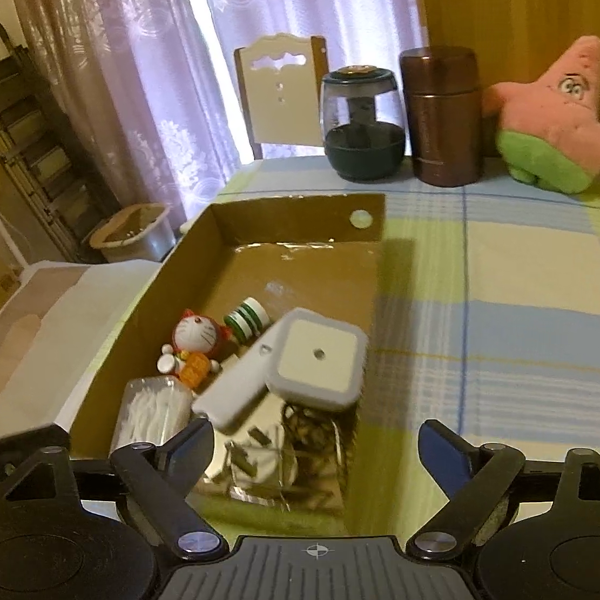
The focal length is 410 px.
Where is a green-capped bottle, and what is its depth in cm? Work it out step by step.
Location: (248, 320)
Edge pixels: (231, 335), (263, 308)
Size in pixels = sqrt((263 - 231)**2 + (335 - 308)**2) = 42 px
Real size ~ 3.8 cm
Distance from the camera = focal length * real size / size in pixels = 410 * 3.8 / 42 = 37.1 cm
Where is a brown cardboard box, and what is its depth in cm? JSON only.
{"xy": [145, 312], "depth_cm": 35.2}
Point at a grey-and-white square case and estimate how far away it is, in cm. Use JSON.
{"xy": [318, 358], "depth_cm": 27.2}
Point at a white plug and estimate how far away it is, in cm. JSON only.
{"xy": [258, 460], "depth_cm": 27.7}
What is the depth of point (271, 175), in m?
0.63
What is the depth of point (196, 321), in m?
0.34
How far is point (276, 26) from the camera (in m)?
1.15
